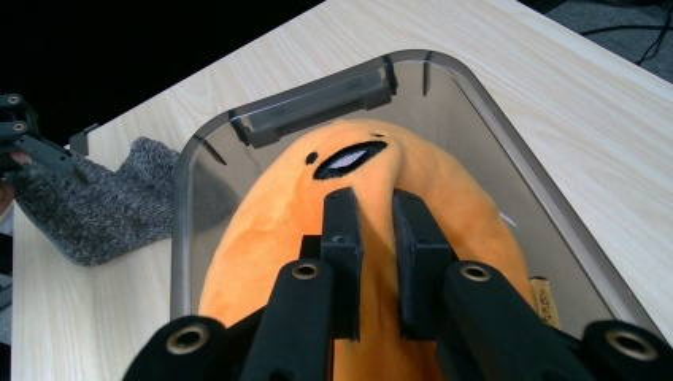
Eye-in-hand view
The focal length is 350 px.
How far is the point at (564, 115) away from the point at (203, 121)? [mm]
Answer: about 363 millimeters
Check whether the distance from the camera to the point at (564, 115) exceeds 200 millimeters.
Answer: yes
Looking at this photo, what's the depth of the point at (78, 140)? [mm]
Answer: about 421 millimeters
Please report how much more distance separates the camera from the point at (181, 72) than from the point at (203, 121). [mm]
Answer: about 164 millimeters
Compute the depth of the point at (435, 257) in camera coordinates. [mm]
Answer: about 74 millimeters
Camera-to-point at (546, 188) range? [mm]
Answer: about 138 millimeters
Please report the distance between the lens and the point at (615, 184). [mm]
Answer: about 260 millimeters
